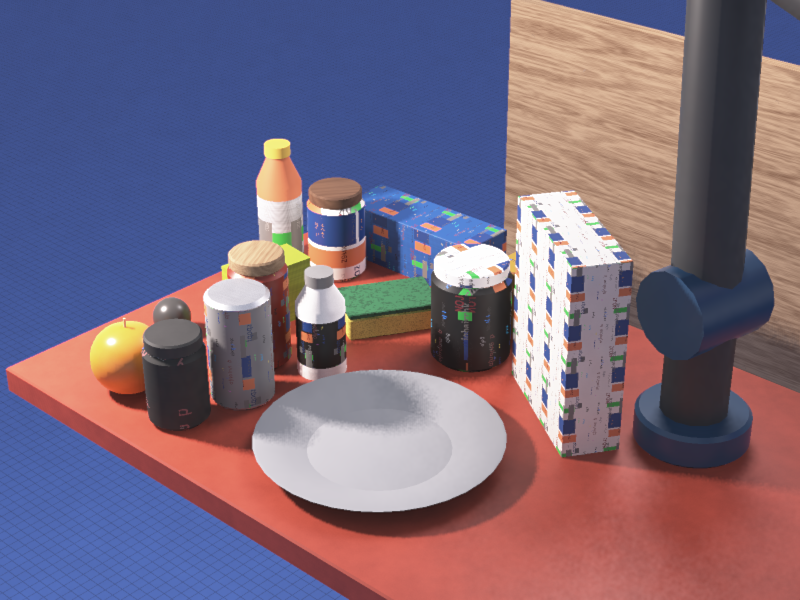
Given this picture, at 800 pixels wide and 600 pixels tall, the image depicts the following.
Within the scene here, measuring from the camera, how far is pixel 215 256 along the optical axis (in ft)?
11.402

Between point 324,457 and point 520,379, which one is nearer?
point 324,457

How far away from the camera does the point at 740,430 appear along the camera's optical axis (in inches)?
55.70

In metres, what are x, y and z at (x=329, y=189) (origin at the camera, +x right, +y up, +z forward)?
(-0.082, 0.128, 1.725)

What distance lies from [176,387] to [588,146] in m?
0.825

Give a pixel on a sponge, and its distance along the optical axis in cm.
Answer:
(387, 307), 163.5 cm

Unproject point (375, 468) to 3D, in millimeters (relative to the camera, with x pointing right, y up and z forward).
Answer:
(-23, -160, 1414)

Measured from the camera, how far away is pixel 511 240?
2217 millimetres

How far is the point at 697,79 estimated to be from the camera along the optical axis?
1272 millimetres

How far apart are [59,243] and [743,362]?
6.591 ft

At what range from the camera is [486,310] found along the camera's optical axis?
1.536 meters

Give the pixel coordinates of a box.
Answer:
(571, 321)

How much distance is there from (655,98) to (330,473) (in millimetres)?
795

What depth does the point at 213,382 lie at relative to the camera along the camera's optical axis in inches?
59.34

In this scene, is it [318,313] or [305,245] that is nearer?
[318,313]

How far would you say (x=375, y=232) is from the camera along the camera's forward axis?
69.94 inches

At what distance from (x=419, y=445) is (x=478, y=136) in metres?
2.740

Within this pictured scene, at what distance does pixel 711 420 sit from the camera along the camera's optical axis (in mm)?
1419

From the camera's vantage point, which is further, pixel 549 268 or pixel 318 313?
pixel 318 313
